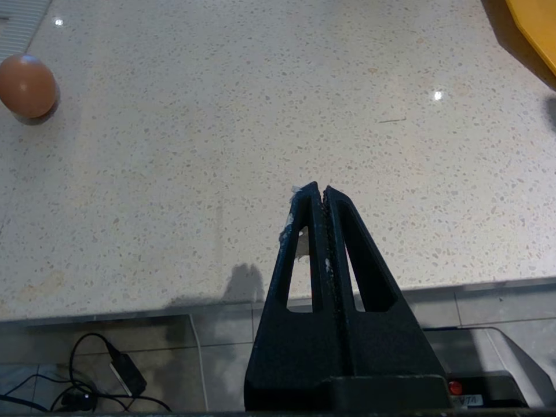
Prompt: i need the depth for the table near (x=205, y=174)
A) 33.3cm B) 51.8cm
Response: A) 33.3cm

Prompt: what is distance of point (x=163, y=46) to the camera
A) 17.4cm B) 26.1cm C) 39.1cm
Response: C) 39.1cm

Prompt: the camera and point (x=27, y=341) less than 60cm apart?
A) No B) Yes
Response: A) No

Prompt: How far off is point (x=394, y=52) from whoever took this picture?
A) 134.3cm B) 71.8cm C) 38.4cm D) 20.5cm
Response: C) 38.4cm

